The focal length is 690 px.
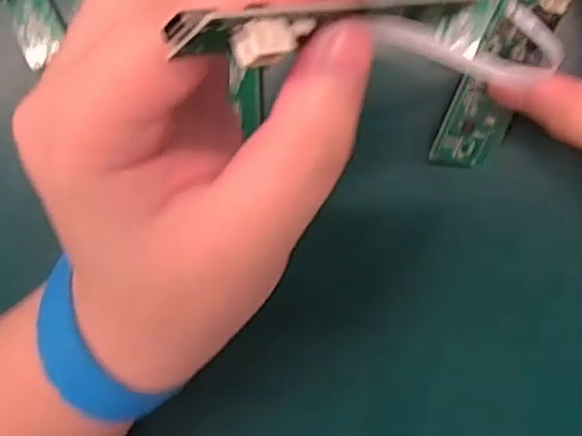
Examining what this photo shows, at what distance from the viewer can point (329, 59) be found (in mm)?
132

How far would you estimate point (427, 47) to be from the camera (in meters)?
0.151

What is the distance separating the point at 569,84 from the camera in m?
0.187

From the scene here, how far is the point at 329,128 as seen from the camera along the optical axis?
0.442ft

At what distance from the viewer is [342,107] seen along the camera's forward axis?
0.446 ft
